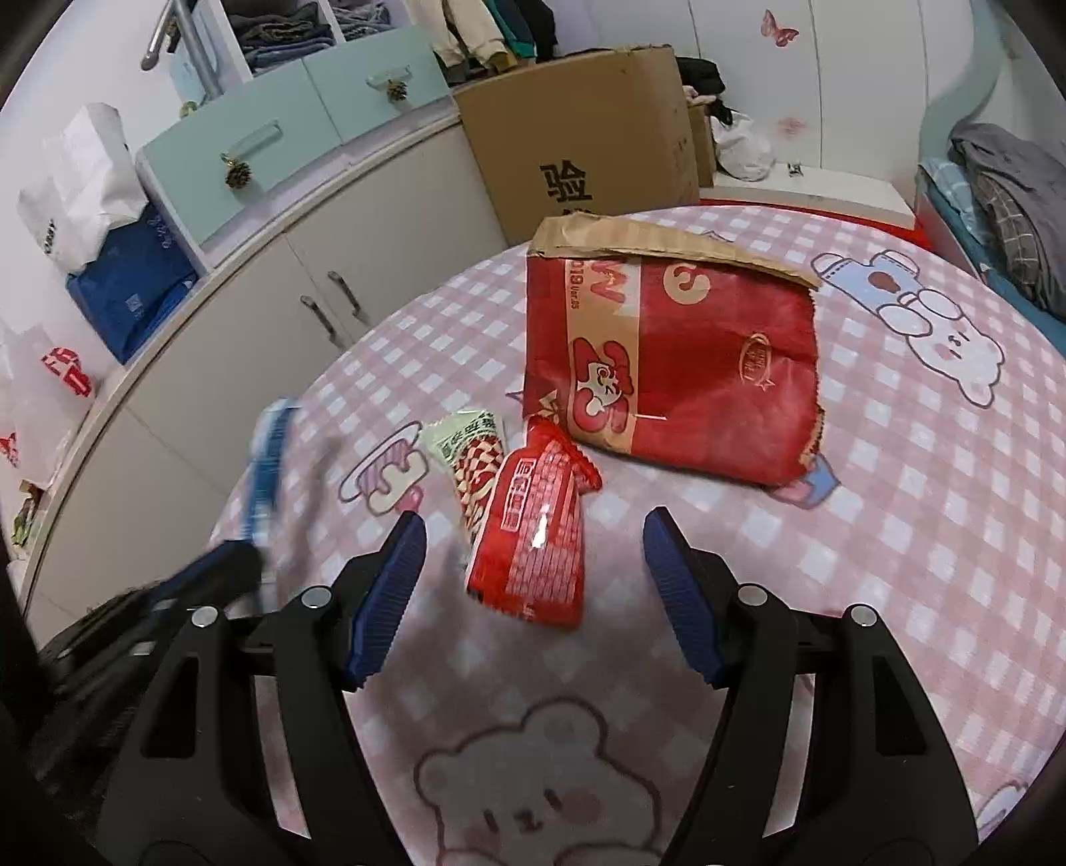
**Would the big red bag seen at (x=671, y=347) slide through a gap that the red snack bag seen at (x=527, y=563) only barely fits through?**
no

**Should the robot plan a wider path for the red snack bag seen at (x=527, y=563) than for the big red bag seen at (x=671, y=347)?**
no

